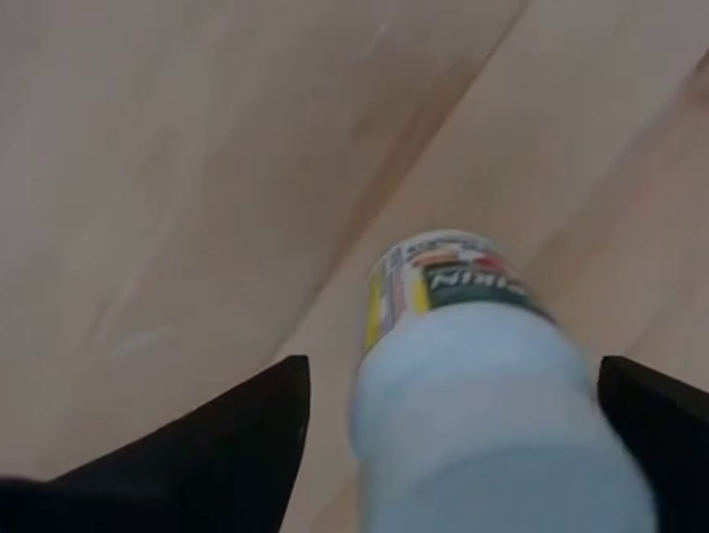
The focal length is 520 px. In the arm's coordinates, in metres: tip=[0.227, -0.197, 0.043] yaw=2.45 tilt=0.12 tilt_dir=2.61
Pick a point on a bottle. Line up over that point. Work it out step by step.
Bottle: pixel (449, 476)
Going straight down, the gripper lands at: (462, 380)
Offset right in the picture ≈ -0.010 m
Offset up in the picture ≈ 0.010 m, after correcting for the viewing angle (in raw pixels, the point is below the landing spot)
Picture right, in the arm's axes = (cos(yaw), sin(yaw)) = (cos(2.45), sin(2.45)) = (-0.770, 0.638)
Picture up, in the arm's axes = (-sin(yaw), cos(yaw)) = (-0.638, -0.770)
Move = offset right · picture right + offset up · picture up = -0.010 · (-0.770, 0.638) + 0.010 · (-0.638, -0.770) = (0.001, -0.014) m
Target = tip + move = (0.227, -0.197) + (0.001, -0.014) = (0.228, -0.211) m
Distance to move = √(0.001² + (-0.014)²) = 0.014 m
Lined up to begin with (within 0.02 m)? 0.014 < 0.02, so yes
